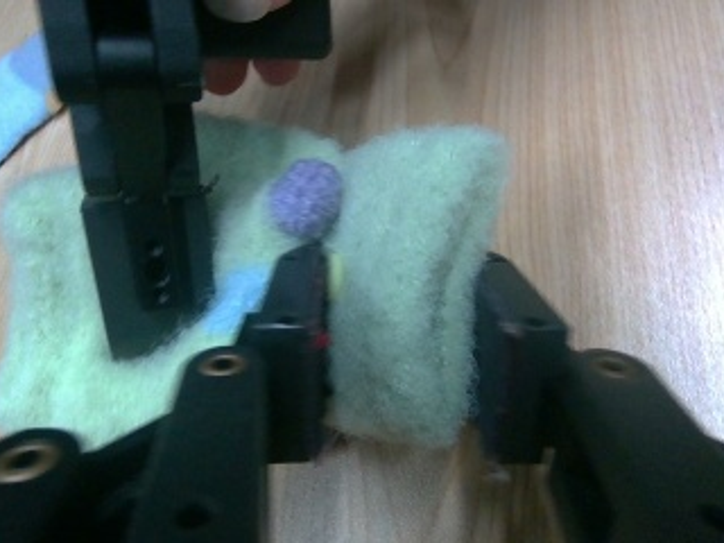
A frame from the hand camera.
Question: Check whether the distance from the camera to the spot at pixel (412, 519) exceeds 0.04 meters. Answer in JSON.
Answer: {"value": true}

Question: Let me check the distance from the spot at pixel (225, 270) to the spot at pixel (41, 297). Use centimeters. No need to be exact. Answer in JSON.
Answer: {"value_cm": 5}

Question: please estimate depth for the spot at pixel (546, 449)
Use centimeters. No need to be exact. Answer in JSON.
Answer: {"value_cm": 7}

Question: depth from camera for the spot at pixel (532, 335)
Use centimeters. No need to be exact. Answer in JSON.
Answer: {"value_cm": 7}

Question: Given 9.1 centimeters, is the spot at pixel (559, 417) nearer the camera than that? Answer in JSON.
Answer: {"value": true}

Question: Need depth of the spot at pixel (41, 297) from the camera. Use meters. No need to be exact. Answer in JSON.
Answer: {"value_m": 0.11}

